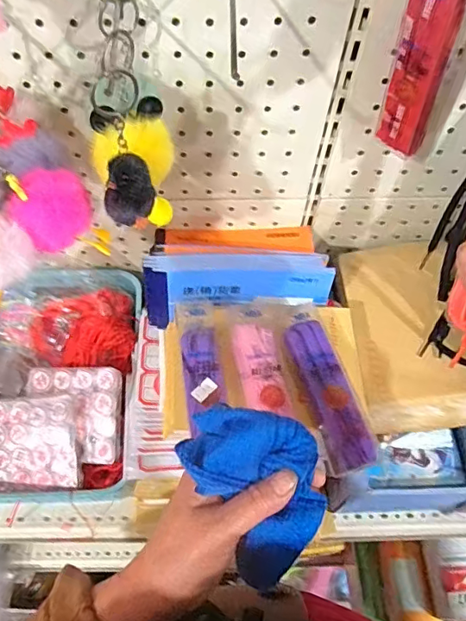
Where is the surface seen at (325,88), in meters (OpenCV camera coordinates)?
(0.077, -0.185, 0.443)

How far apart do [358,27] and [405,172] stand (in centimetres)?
16.1

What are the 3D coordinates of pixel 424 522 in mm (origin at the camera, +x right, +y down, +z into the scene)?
(217, 241, 584)

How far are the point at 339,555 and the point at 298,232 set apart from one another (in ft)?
1.698

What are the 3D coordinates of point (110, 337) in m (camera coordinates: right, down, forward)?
(-0.134, 0.030, 0.551)

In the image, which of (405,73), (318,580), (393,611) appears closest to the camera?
(405,73)

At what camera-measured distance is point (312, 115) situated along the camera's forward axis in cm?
46.4

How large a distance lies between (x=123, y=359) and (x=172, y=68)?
297 mm

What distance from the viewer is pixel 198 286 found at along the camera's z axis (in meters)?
0.504

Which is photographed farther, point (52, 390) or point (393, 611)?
point (393, 611)

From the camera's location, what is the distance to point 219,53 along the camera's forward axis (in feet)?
1.340

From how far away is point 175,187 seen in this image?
1.721 ft

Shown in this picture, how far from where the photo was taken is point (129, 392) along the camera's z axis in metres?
0.535

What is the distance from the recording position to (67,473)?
0.499 m

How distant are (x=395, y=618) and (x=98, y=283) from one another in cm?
57.7

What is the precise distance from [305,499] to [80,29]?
0.375 metres

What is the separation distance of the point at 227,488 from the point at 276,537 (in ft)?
0.179

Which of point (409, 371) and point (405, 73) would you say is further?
point (409, 371)

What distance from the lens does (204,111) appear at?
17.72 inches

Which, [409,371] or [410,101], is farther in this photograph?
[409,371]

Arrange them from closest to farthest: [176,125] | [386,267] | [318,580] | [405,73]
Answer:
[405,73] < [176,125] < [386,267] < [318,580]

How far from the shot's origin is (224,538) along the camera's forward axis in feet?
0.996

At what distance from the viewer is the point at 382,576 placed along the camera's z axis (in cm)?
68.6
